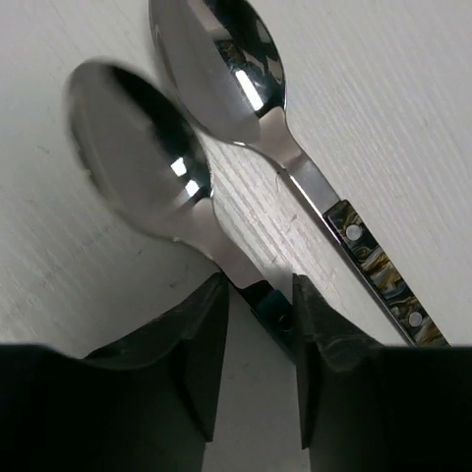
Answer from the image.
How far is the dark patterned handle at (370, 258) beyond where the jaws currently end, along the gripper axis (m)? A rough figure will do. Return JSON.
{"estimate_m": 0.01}
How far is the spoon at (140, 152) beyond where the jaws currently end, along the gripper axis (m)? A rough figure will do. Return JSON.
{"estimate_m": 0.03}
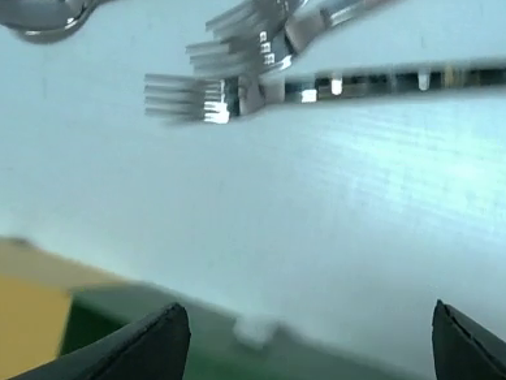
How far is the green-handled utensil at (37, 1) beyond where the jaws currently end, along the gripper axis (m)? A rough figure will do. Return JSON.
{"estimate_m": 0.23}
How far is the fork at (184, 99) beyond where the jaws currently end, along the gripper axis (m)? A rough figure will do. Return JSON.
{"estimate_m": 0.18}
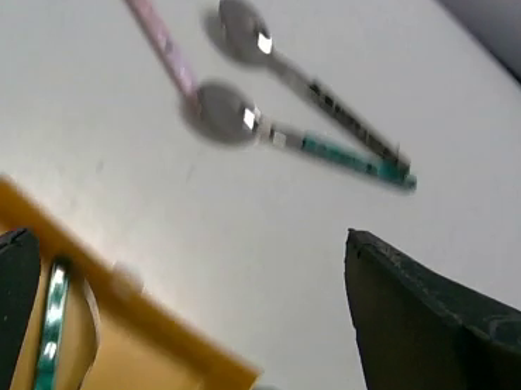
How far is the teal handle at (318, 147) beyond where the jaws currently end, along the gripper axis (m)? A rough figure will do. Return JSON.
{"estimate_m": 0.21}
